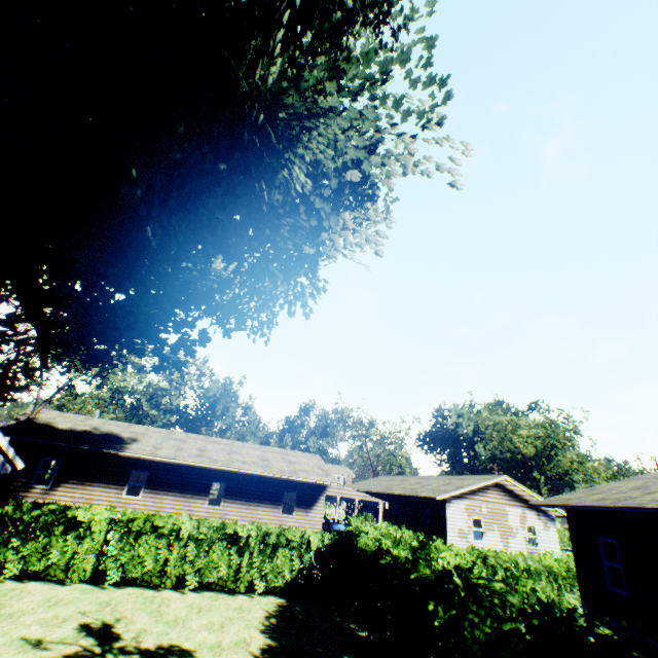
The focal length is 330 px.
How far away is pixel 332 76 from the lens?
5.06m

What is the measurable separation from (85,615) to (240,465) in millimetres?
13715

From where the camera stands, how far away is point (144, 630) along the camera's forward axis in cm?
855

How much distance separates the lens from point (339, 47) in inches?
259

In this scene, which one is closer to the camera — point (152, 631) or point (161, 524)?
point (152, 631)

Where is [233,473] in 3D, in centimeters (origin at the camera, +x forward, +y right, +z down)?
(2288, -661, 1004)

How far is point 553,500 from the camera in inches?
550

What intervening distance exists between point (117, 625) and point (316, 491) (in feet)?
54.7

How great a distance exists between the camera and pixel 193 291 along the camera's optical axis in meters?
14.4

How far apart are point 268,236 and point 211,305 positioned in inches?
235

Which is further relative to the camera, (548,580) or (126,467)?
(126,467)

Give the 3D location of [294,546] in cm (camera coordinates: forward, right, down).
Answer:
(1343, -141, 888)

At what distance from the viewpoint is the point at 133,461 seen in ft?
69.9

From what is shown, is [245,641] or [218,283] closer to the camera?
[245,641]

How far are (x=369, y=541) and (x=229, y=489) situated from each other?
16225 mm

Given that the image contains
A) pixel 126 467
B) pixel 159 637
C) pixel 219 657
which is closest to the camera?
pixel 219 657

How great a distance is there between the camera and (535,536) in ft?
83.6

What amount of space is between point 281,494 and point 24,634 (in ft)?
55.1

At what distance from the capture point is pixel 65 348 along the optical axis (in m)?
14.0

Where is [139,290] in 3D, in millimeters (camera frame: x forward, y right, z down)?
(9359, -5396, -1097)

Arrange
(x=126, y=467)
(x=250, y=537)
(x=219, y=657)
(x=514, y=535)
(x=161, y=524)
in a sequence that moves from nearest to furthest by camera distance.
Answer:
(x=219, y=657) < (x=161, y=524) < (x=250, y=537) < (x=126, y=467) < (x=514, y=535)

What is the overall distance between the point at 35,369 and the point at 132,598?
7821 millimetres

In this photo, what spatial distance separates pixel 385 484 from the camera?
1378 inches
